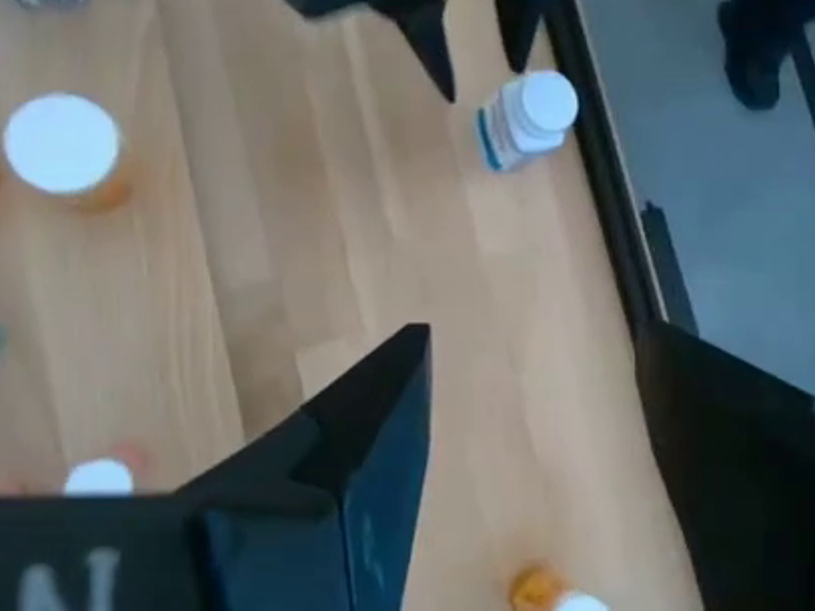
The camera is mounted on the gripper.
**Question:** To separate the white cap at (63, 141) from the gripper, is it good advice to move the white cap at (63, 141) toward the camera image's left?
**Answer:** yes

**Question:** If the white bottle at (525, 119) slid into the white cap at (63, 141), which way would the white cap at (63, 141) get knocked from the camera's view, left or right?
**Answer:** left

